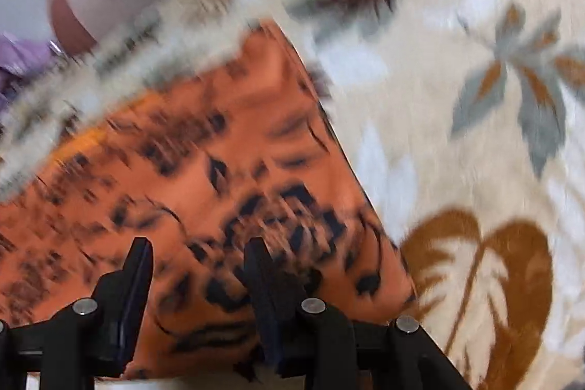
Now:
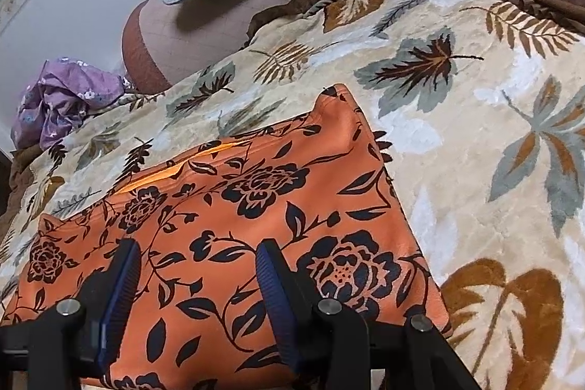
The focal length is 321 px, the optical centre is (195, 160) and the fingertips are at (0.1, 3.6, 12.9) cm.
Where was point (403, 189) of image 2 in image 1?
[346, 130]
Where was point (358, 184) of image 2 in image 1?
[289, 128]
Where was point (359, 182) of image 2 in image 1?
[290, 126]
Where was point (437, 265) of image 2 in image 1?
[394, 218]
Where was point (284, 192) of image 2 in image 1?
[206, 144]
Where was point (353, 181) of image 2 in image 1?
[283, 126]
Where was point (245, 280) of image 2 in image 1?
[170, 253]
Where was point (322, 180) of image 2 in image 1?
[248, 128]
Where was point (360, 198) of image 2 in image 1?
[292, 144]
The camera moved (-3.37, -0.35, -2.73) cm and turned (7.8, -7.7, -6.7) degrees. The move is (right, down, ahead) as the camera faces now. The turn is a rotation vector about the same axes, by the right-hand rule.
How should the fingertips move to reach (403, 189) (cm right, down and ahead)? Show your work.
Match in image 1: (346, 130)
Lens distortion: too large to triangulate
Depth ≈ 21.1 cm
Right of the camera ≈ 16.1 cm
Down from the camera ≈ 2.3 cm
Offset = (right, down, depth) − fingertips = (16.1, 2.3, 21.1) − (0.1, 3.6, 12.9) = (16.0, -1.3, 8.2) cm
Is that point where the fingertips would close? no
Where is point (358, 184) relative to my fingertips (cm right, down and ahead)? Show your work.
Match in image 1: (289, 128)
Lens distortion: too large to triangulate
Depth ≈ 20.5 cm
Right of the camera ≈ 11.5 cm
Down from the camera ≈ 1.6 cm
Offset = (right, down, depth) − fingertips = (11.5, 1.6, 20.5) − (0.1, 3.6, 12.9) = (11.4, -2.0, 7.6) cm
Is that point where the fingertips would close? no
